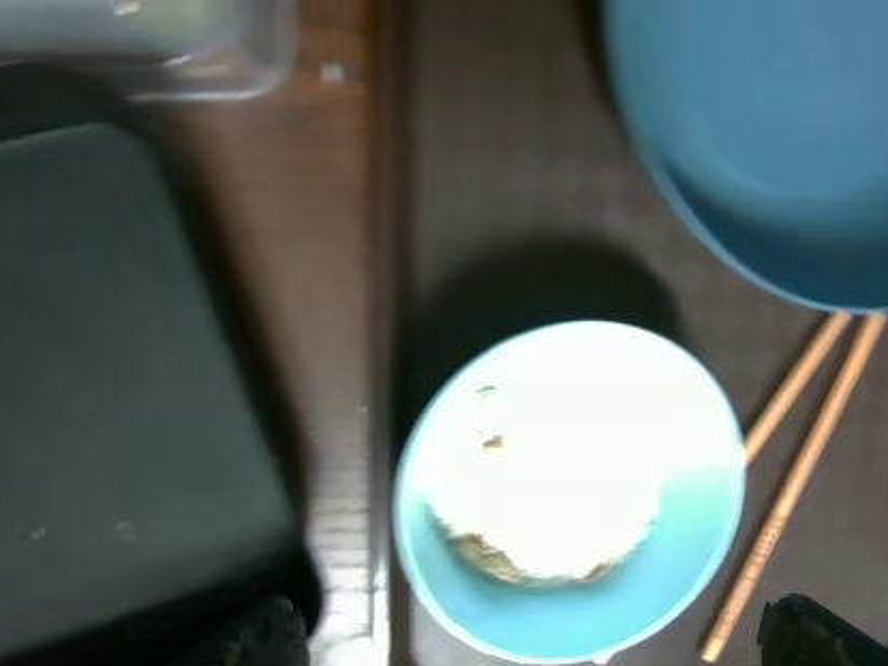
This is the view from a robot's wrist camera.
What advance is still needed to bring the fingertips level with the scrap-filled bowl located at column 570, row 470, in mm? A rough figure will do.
About 153 mm.
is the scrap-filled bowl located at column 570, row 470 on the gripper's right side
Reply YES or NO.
YES
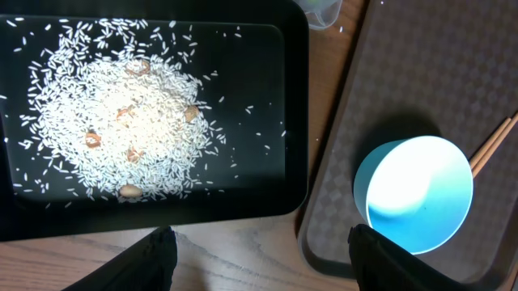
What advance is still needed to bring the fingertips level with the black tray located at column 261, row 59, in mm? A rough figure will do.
About 194 mm.
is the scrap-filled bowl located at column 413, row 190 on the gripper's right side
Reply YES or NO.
YES
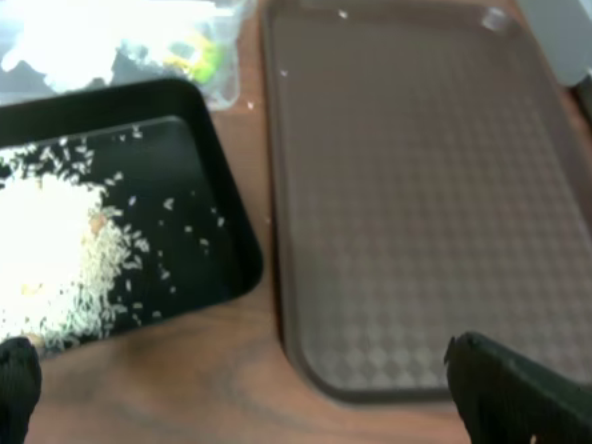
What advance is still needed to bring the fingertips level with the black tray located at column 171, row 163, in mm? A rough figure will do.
About 265 mm.
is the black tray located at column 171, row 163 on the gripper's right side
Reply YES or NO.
NO
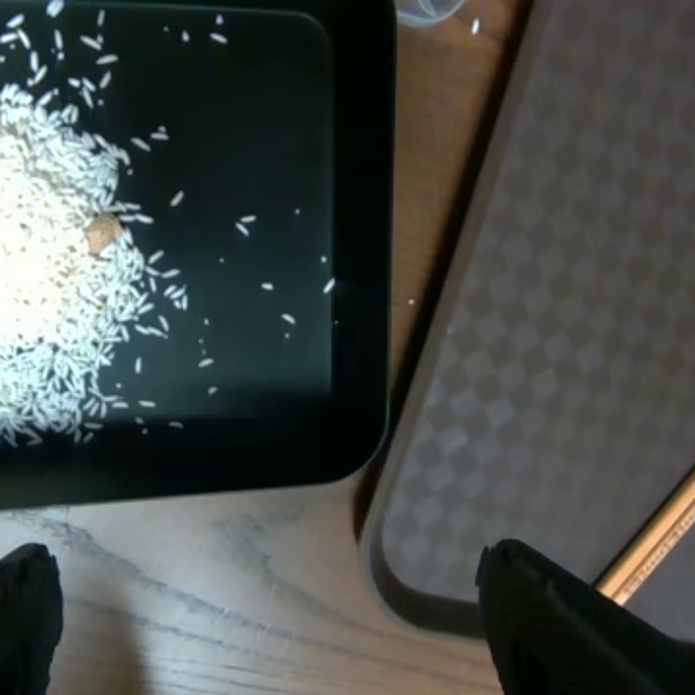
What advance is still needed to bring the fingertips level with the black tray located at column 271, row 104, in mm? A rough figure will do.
About 191 mm.
